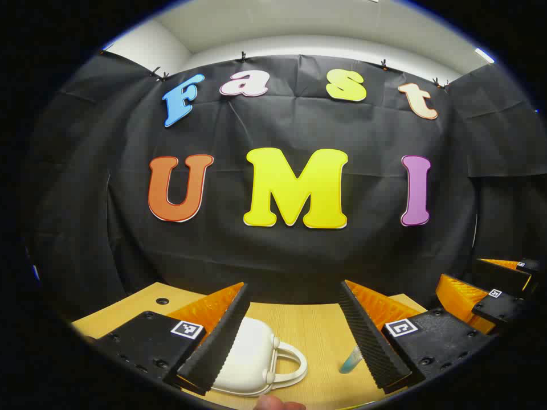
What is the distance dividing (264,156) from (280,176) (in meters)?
0.092

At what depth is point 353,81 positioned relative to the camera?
1.772ft

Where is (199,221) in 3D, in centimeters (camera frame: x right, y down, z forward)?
(-25.3, 6.1, 57.4)

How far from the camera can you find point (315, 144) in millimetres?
543

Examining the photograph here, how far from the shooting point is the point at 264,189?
544 millimetres

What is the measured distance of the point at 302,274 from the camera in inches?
20.96

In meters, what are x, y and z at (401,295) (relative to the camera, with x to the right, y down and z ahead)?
(0.473, 0.400, 0.474)

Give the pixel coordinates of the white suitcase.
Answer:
(250,359)

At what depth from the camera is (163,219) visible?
589 millimetres

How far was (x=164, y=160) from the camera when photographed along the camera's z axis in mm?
599

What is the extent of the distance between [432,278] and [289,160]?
0.771m

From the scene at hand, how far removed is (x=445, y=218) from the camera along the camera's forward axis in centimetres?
45.2

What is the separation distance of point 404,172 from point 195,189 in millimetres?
730

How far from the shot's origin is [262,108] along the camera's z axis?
1.859 ft

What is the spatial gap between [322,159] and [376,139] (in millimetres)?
229
